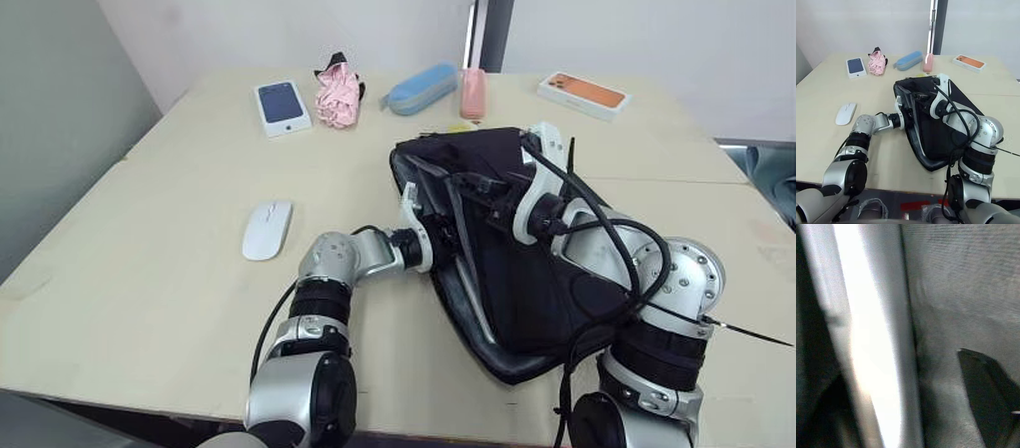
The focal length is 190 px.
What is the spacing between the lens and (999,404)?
2.50 inches

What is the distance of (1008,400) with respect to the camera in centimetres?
5.8

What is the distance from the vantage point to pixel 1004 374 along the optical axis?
66mm

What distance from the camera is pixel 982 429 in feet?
0.241

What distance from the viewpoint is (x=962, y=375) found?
0.319 feet

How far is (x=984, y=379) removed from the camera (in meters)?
0.073

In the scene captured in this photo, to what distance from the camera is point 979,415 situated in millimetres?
75

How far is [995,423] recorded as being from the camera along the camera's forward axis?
0.068 meters

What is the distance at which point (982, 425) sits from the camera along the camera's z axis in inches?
2.89
